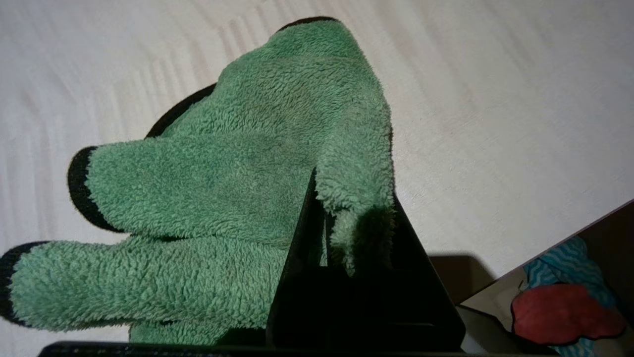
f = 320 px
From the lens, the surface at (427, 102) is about 17.3 centimeters away.
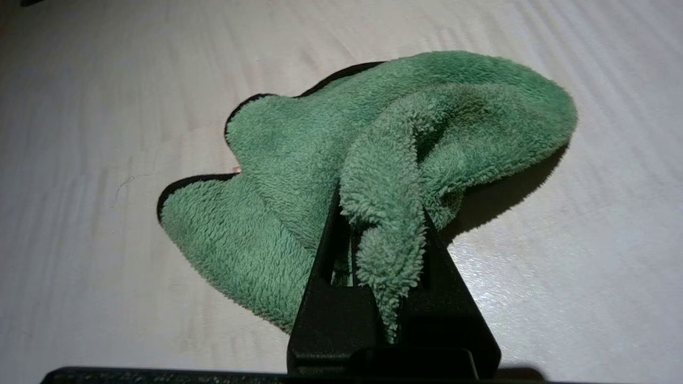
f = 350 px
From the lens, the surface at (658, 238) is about 13.7 centimeters away.
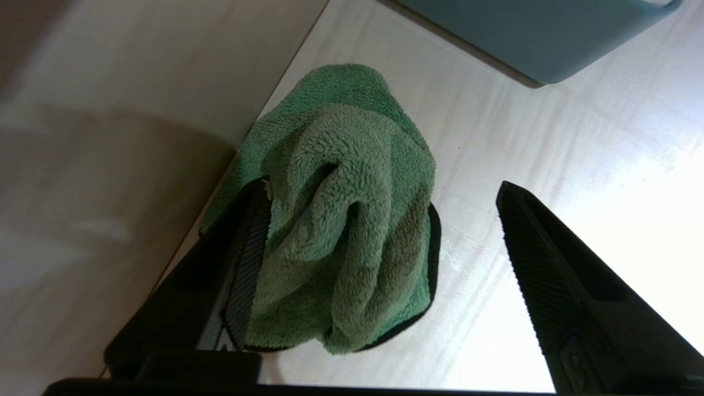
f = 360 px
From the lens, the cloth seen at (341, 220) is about 12.9 centimeters away.
